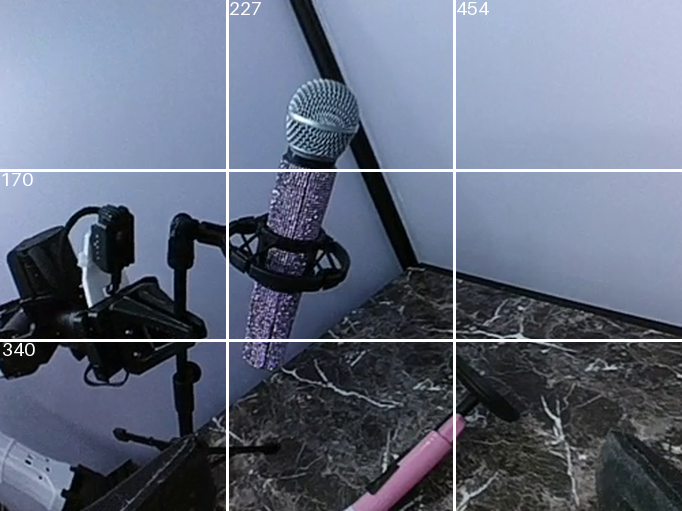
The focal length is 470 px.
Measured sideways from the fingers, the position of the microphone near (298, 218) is 0.074 metres left.
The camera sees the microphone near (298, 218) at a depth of 0.315 metres.
